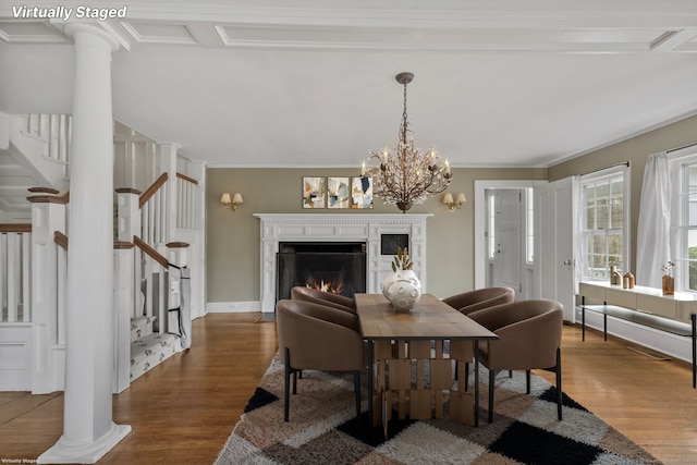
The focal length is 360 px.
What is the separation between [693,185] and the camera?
12.2 ft

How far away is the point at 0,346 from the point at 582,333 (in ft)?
19.4

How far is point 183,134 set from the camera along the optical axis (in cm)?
438

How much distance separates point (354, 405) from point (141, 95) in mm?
3142

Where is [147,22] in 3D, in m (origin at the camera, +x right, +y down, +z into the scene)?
(-1.12, -1.17, 2.02)

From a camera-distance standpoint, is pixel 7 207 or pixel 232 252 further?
pixel 232 252

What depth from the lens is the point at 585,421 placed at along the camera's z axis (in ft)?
7.77

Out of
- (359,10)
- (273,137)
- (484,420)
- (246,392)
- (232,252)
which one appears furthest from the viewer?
(232,252)

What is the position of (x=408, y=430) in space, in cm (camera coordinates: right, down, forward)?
(37, 123, 224)

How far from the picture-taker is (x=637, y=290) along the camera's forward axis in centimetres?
372

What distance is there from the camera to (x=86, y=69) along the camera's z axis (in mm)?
2008

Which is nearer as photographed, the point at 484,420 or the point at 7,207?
the point at 484,420

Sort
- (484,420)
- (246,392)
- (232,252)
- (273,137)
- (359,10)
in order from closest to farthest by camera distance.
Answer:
1. (359,10)
2. (484,420)
3. (246,392)
4. (273,137)
5. (232,252)

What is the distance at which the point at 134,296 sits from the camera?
389 cm

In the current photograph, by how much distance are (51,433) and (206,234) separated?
3935 millimetres

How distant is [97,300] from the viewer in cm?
201

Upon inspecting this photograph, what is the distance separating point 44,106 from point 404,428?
4.25 metres

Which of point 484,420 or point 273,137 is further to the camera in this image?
point 273,137

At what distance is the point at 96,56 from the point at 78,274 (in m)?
1.23

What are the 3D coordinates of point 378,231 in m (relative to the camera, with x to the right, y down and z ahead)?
(0.49, -0.02, 5.95)

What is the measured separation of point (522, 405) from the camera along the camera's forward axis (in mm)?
2594

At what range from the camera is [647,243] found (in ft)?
13.1

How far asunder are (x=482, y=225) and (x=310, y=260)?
2.93 meters
